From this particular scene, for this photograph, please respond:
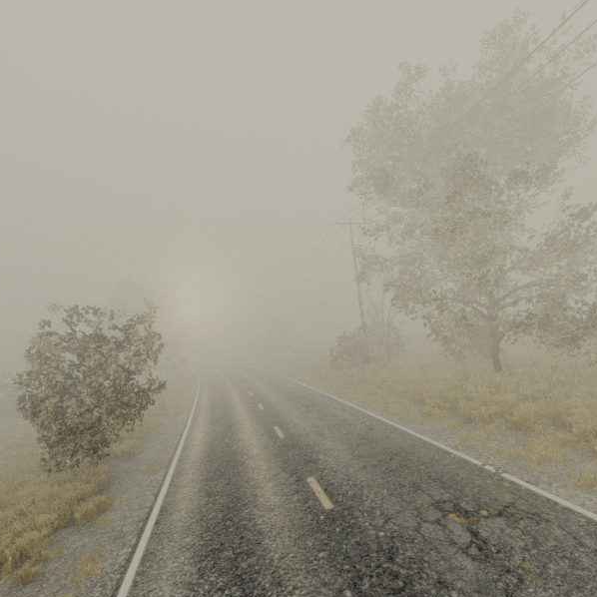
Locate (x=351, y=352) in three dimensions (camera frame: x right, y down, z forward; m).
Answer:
(4.54, 4.69, 26.84)

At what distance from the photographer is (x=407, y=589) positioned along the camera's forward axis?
399cm

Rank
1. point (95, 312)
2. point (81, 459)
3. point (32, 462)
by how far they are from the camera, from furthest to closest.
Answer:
point (32, 462)
point (95, 312)
point (81, 459)

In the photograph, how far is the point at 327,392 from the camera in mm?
18218

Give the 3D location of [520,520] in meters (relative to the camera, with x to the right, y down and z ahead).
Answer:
(3.55, 3.56, 4.95)

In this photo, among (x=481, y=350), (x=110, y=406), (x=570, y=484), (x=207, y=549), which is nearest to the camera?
(x=207, y=549)

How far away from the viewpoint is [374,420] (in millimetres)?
11310

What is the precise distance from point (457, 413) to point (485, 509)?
19.7 feet

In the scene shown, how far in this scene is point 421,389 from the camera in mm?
13662

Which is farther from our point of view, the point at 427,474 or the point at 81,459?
the point at 81,459

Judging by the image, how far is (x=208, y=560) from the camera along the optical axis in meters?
5.33

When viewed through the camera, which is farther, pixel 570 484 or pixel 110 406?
pixel 110 406

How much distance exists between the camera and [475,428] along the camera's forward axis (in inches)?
366

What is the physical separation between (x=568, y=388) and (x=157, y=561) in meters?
13.3

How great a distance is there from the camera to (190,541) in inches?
236

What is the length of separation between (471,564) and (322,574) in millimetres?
2054

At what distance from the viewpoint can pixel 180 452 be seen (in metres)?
11.6

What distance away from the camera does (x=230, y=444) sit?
36.9ft

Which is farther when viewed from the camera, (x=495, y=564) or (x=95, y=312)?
(x=95, y=312)

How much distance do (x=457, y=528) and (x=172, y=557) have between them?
4.93 m

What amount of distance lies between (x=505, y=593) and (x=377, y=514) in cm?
226

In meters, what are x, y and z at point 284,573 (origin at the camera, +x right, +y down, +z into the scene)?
(-0.21, 4.12, 4.67)
